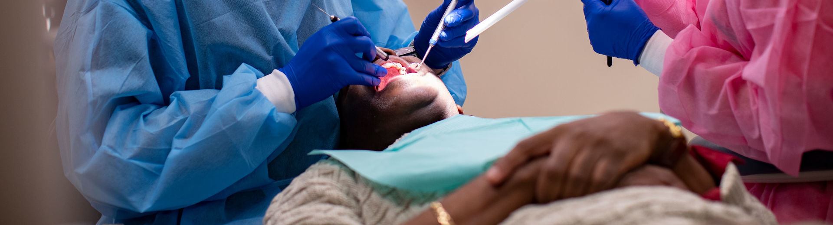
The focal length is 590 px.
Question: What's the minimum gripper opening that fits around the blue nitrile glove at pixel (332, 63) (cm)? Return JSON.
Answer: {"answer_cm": 8.1}

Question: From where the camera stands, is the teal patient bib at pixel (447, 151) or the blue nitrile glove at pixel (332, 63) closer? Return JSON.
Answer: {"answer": "teal patient bib"}

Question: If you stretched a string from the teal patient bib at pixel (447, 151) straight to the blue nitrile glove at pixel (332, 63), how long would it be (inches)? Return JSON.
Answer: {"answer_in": 9.8}

